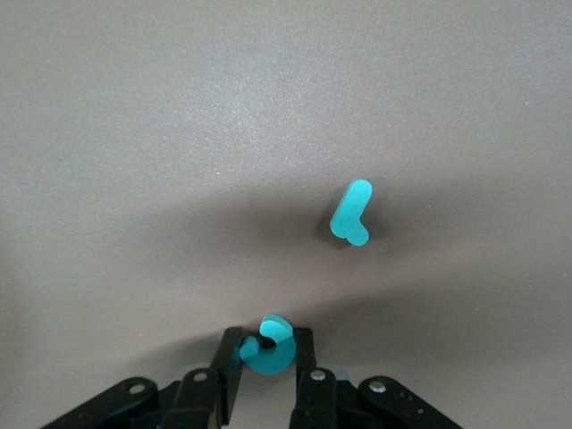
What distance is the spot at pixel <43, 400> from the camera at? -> 15.9 centimeters
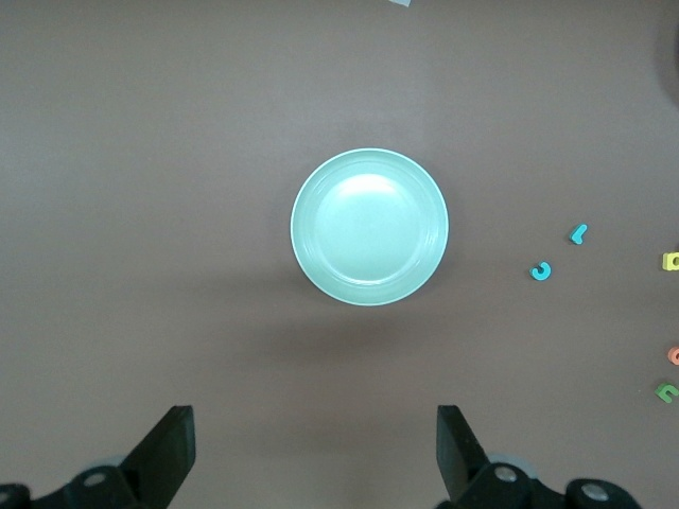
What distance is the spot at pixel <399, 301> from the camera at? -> 55.4 centimeters
